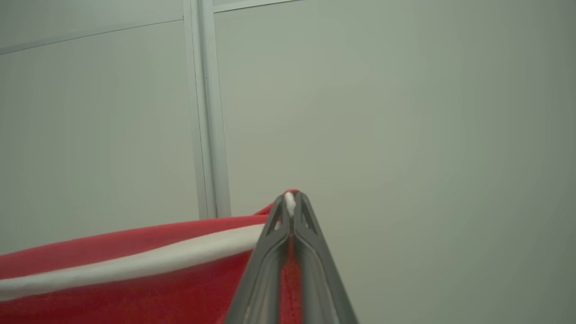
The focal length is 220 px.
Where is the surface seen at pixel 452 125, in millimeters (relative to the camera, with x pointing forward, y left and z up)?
(472, -356, 117)

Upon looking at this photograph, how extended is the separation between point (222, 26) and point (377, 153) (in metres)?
0.451

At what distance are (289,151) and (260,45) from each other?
24.9 centimetres

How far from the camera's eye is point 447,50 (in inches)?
18.29

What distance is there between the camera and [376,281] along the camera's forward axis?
464mm

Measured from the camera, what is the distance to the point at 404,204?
475 mm

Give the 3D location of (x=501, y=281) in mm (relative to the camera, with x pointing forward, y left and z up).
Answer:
(447, -449, -217)

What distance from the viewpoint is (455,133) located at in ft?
1.550

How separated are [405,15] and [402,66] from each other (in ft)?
0.378

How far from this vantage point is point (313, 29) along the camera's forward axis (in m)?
0.488

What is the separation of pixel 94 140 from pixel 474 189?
85.3 cm

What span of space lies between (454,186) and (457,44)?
306 mm

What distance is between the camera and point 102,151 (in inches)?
19.45

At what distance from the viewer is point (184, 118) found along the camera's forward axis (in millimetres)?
489

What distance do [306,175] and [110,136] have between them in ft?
1.487

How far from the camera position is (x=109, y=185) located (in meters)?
0.492

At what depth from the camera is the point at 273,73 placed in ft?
1.614

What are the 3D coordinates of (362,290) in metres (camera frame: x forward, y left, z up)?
(0.463, -0.157, -0.235)
